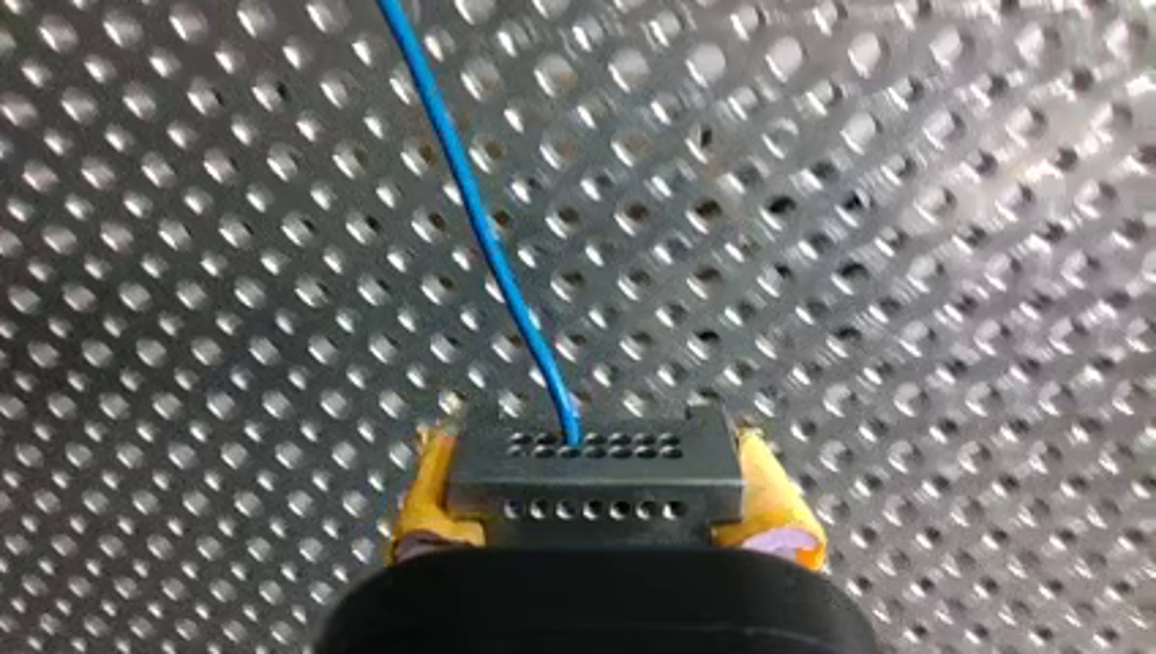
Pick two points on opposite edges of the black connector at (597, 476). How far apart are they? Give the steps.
True size: about 4.0 cm
Opposite edges: (448, 474), (740, 478)
Size in the image = sqrt((740 - 448)^2 + (478 - 474)^2) = 292 px
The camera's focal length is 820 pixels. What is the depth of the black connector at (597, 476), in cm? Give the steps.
Distance = focal length * true size / size in the image = 820 * 4.0 / 292 = 11.2 cm
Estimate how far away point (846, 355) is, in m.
0.24
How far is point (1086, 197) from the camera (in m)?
0.22
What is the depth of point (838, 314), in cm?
23.8
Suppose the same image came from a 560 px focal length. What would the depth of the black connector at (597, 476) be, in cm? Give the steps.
Distance = focal length * true size / size in the image = 560 * 4.0 / 292 = 7.7 cm
